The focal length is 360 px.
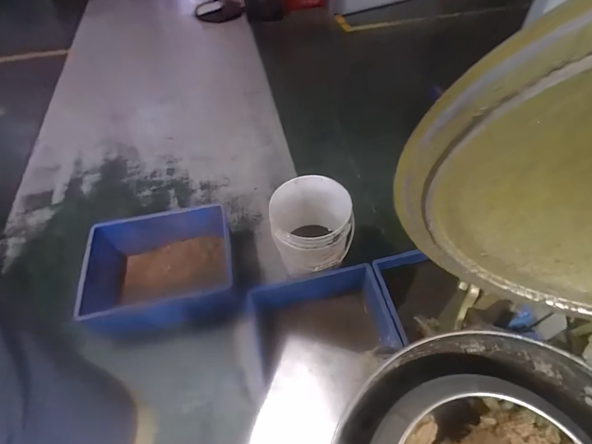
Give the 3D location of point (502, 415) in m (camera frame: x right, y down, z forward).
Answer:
(0.319, 0.300, 0.543)

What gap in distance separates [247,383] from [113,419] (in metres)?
1.062

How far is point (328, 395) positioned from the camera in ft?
1.760

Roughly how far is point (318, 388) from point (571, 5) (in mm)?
527

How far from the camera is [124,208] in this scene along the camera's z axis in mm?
1769

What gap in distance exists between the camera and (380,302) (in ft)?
4.268

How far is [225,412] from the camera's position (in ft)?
4.053

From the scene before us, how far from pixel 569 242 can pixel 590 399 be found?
1.029ft

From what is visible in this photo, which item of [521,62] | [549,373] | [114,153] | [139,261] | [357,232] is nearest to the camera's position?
[521,62]

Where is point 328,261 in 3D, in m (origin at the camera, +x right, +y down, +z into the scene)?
(0.123, 0.149, 1.346)

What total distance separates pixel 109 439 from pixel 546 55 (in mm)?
385

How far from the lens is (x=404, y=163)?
1.080 ft

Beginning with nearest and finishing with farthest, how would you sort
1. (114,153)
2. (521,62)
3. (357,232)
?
(521,62) < (357,232) < (114,153)

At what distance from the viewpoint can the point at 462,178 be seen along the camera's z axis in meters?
0.336

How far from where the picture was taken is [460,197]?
1.189 ft

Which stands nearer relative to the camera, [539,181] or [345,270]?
[539,181]

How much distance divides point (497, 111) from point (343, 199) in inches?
47.33

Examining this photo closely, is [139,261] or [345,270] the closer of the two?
[345,270]

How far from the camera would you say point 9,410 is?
0.571 ft

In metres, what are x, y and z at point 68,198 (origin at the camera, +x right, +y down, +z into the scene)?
(-1.124, -0.118, 1.824)

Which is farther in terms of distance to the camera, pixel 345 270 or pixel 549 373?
pixel 345 270

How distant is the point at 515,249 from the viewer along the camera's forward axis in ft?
1.404

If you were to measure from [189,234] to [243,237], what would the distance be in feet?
0.763
